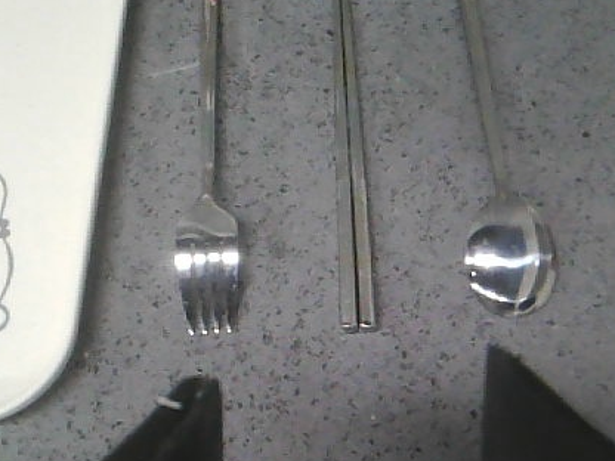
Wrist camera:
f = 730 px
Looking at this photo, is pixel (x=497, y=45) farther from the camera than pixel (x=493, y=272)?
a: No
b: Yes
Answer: b: Yes
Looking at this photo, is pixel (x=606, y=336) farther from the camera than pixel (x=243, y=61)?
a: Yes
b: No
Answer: b: No
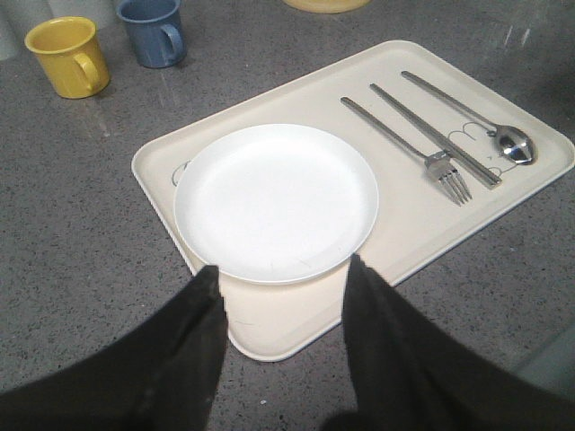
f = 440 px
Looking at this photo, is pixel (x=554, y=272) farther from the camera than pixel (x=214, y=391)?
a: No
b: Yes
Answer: b: Yes
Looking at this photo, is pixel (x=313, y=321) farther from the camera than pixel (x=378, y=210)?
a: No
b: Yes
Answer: a: No
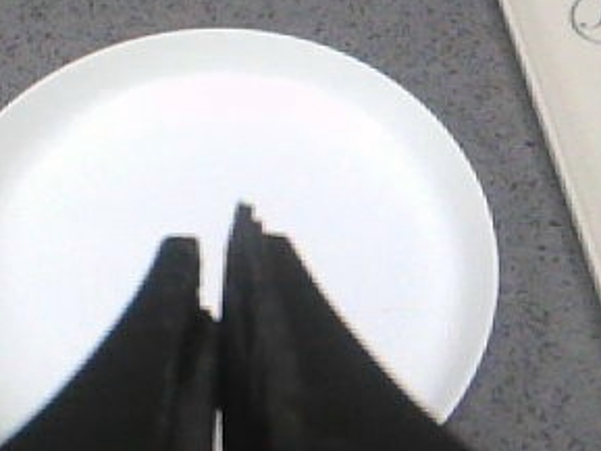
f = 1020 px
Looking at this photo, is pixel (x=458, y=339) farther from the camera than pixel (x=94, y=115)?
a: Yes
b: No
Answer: b: No
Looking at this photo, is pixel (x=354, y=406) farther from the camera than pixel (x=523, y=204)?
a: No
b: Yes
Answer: a: No
